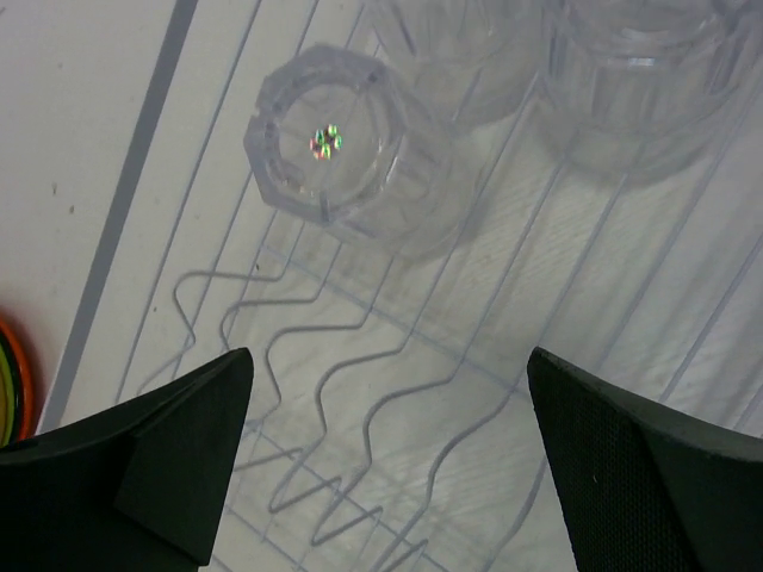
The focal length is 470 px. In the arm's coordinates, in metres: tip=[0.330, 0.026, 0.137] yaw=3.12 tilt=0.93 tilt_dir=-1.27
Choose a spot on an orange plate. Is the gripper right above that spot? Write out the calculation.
Orange plate: pixel (28, 387)
Going straight down, the gripper lands at: (475, 323)
Error right in the image ~ -0.370 m
Error up in the image ~ -0.065 m
Image right, in the arm's axes = (cos(yaw), sin(yaw)) = (cos(3.12), sin(3.12)) = (-1.000, 0.022)
Image up, in the arm's axes = (-sin(yaw), cos(yaw)) = (-0.022, -1.000)
Move = error right * image right + error up * image up = -0.370 * (-1.000, 0.022) + (-0.065) * (-0.022, -1.000) = (0.371, 0.057) m
Goal = tip + move = (0.330, 0.026) + (0.371, 0.057) = (0.701, 0.083) m
Length of the move = sqrt(0.371**2 + 0.057**2) = 0.375 m
Lined up (within 0.02 m)? 0.375 >= 0.02, so no
